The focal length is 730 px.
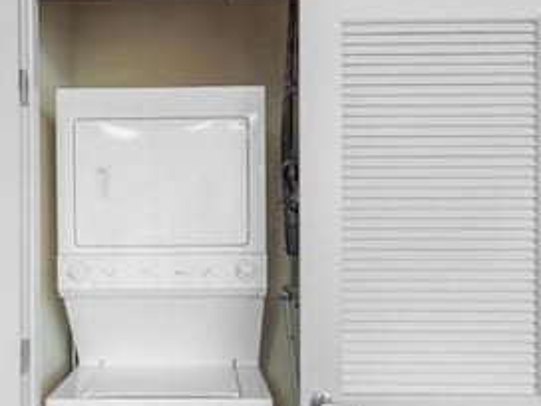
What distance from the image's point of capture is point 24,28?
2.07m

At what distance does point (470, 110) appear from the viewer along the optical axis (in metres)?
2.12

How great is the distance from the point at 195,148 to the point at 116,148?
11.3 inches

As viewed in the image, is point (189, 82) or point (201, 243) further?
point (189, 82)

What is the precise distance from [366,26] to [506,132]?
48 centimetres

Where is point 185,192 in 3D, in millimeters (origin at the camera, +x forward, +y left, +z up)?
(2624, 309, 38)

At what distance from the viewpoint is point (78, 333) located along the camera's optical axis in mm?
2662

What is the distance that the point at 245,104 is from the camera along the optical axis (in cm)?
265

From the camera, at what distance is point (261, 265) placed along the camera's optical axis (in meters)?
2.65

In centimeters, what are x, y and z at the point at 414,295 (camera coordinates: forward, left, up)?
(209, -40, -26)

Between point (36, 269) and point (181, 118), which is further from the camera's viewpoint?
point (181, 118)

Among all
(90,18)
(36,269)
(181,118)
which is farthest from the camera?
(90,18)

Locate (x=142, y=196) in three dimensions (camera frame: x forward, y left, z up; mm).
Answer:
(2604, 466, 24)

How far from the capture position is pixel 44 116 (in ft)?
8.89

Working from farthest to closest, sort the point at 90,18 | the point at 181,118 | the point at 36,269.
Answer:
the point at 90,18 > the point at 181,118 > the point at 36,269

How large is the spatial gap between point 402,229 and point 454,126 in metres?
0.32

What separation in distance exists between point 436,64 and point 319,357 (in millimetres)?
879

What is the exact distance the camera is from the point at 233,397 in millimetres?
2156

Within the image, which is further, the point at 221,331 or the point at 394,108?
the point at 221,331

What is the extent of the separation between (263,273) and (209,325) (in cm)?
29

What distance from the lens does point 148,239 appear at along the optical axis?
2.60m

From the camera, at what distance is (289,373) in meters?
3.22

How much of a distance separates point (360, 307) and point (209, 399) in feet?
1.71
